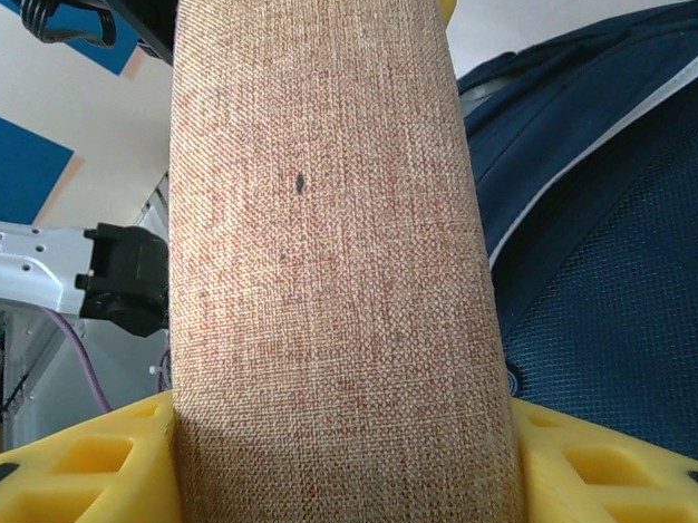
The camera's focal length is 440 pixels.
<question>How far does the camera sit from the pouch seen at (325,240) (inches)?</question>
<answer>about 2.9 in</answer>
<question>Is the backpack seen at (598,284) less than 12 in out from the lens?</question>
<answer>yes</answer>
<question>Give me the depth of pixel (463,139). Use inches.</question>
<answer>about 3.2 in</answer>
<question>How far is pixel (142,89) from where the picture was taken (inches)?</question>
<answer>about 23.8 in</answer>
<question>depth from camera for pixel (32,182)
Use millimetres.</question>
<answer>about 599 mm</answer>
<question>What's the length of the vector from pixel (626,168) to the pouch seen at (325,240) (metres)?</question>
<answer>about 0.168 m</answer>
